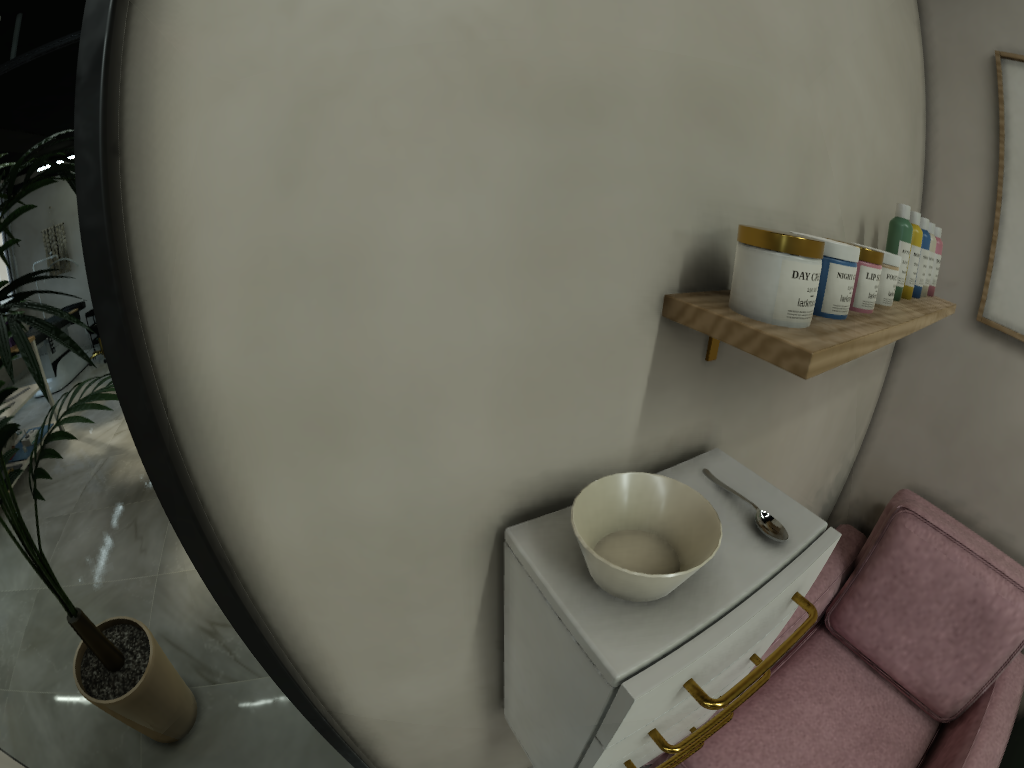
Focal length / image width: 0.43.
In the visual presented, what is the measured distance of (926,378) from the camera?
0.788 meters

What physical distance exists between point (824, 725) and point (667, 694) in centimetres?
87.0

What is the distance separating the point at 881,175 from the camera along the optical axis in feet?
1.766

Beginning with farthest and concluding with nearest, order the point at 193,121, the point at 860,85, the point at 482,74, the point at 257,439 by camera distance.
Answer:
the point at 860,85
the point at 257,439
the point at 482,74
the point at 193,121

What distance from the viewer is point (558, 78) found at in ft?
0.863

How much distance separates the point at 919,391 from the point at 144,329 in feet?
4.757

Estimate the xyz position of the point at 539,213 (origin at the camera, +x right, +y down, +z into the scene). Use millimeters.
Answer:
(20, -124, 302)

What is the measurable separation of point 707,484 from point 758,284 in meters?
0.233

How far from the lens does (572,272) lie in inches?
13.17

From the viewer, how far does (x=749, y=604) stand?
0.296 metres

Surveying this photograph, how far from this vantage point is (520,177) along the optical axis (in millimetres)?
284

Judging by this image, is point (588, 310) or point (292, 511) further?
point (588, 310)

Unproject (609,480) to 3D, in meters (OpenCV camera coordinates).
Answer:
(0.086, 0.085, 0.373)

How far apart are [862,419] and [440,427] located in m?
1.144

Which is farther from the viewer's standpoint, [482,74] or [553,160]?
[553,160]

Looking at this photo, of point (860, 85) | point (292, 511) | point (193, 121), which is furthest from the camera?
point (860, 85)

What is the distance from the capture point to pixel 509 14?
227 millimetres

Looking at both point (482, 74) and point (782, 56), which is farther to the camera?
point (782, 56)

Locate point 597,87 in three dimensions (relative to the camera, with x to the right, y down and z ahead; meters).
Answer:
(0.065, -0.226, 0.278)

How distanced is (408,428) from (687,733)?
677 millimetres

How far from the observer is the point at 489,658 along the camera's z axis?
20.12 inches

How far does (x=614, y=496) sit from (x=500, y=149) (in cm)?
29.8

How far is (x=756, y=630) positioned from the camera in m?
0.322
